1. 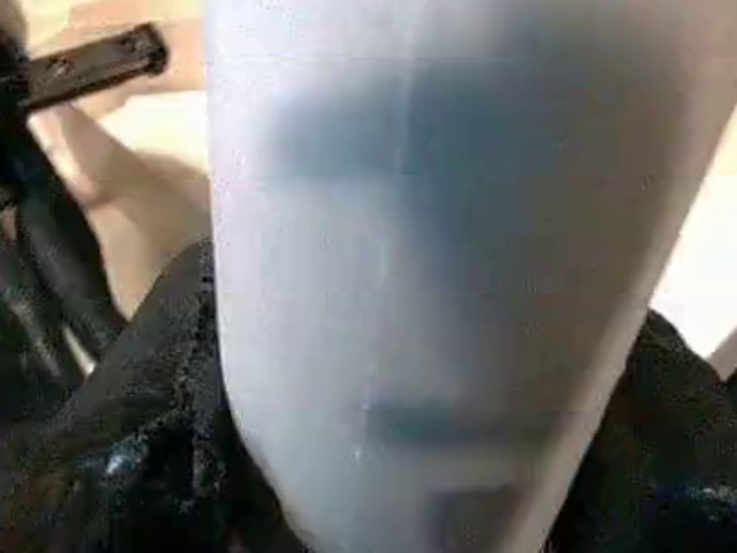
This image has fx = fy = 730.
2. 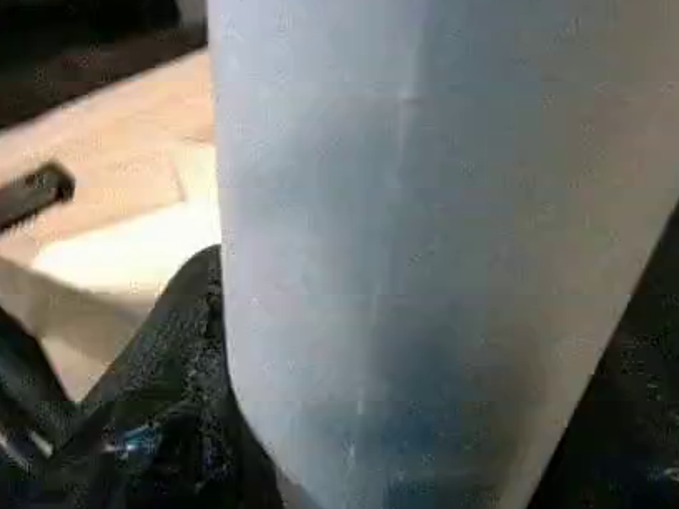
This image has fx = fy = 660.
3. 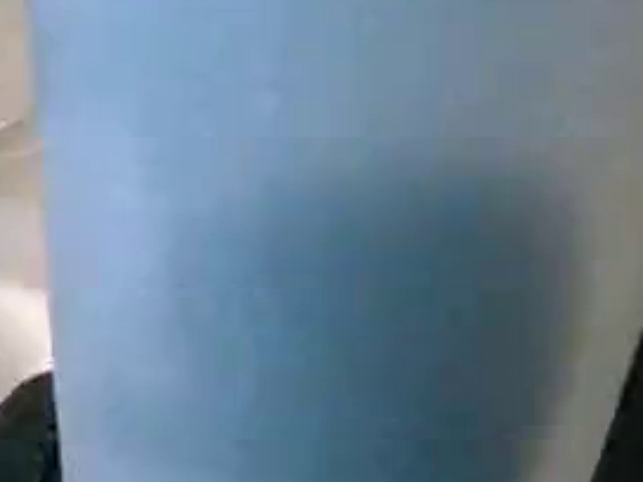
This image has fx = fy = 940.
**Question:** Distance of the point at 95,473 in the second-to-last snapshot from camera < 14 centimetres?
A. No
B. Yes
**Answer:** B

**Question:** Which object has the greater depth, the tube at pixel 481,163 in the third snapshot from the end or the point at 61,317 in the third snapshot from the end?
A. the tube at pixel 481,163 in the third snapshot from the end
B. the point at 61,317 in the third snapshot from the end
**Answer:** B

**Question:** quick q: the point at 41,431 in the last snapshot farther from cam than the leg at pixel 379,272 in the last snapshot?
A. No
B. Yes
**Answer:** B

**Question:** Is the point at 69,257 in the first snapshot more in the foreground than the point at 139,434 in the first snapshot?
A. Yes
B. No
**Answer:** B

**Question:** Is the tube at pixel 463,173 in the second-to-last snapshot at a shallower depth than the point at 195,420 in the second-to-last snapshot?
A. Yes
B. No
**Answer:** A

